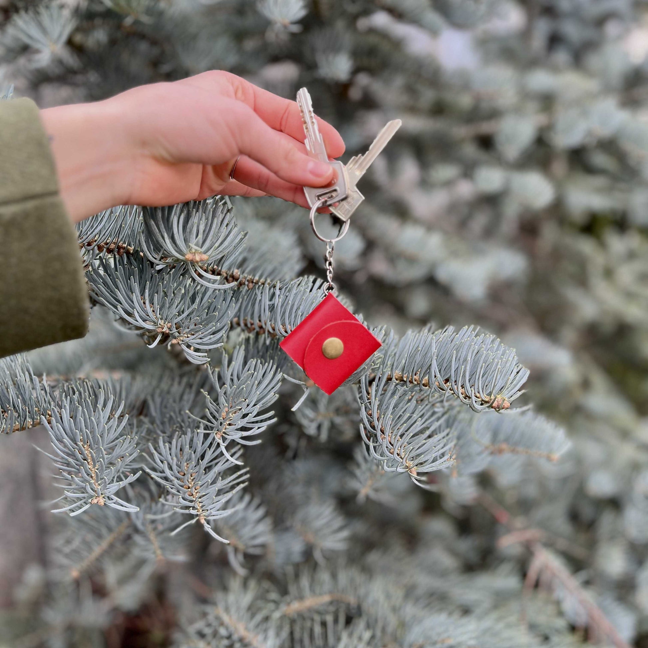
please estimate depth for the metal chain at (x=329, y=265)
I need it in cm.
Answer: 34.0 cm
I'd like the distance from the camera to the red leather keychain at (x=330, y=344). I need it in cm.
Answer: 31.5 cm
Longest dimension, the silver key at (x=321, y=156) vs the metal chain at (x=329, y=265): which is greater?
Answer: the silver key
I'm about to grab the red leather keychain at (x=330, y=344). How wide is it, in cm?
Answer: 3.4 cm
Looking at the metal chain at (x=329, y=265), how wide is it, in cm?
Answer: 0.4 cm
